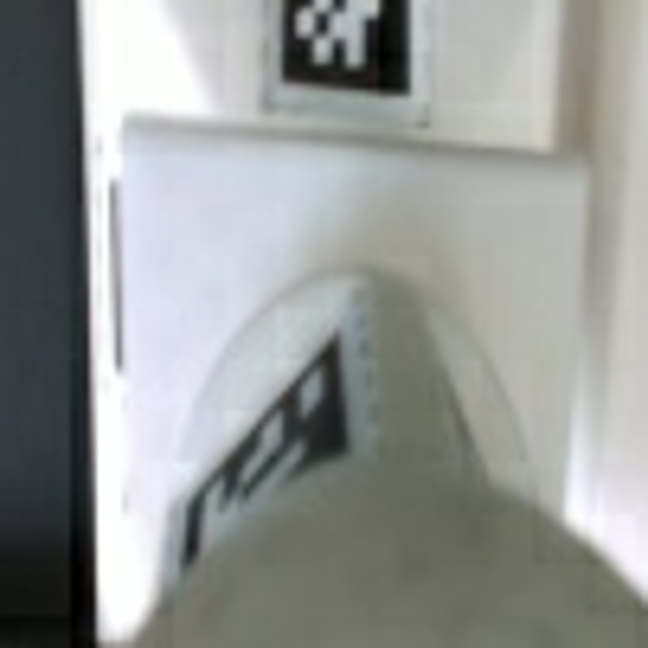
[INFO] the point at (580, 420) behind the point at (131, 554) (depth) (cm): 4.1
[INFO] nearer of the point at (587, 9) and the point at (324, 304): point at (324, 304)
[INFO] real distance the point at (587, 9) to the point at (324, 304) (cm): 7.4
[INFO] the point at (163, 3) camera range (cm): 16.4
